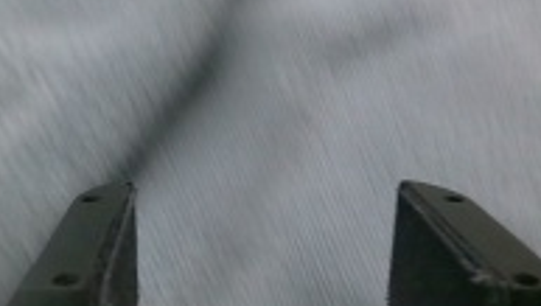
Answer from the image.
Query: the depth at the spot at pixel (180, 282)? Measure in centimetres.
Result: Close to 14.7 cm.
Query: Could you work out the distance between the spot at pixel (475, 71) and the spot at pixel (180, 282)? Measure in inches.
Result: Roughly 4.0 in.
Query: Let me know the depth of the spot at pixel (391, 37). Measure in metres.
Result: Somewhere near 0.186 m.
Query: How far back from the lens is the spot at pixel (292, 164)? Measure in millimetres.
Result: Around 166 mm.
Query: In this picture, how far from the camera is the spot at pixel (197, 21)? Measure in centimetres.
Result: I'd estimate 17.4 cm.
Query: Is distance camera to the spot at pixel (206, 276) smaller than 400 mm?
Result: Yep
